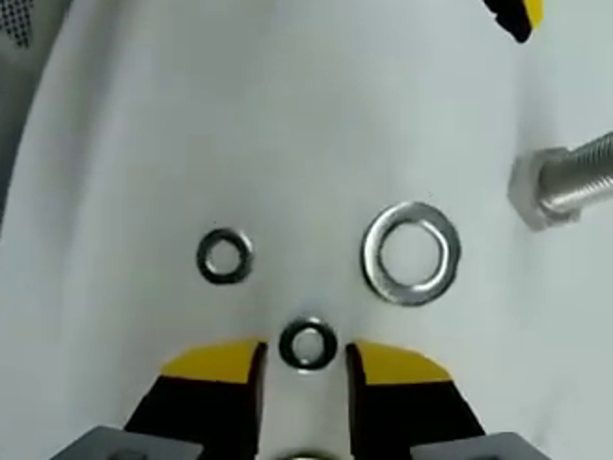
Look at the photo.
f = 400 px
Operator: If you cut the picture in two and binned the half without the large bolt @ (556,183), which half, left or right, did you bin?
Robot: left
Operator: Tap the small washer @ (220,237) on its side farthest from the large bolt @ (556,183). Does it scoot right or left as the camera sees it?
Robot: right
